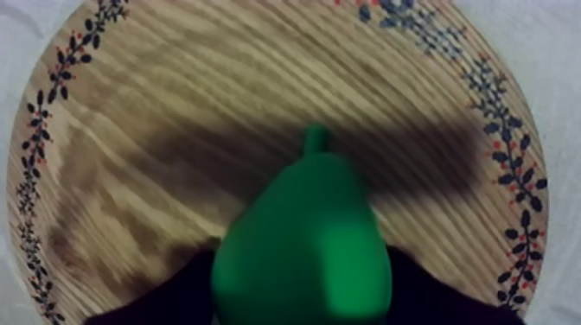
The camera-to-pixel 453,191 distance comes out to 13.9 cm.
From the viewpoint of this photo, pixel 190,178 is 15.5 cm away.
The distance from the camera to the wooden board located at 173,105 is 15.0 cm.
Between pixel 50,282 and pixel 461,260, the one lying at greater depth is pixel 50,282.
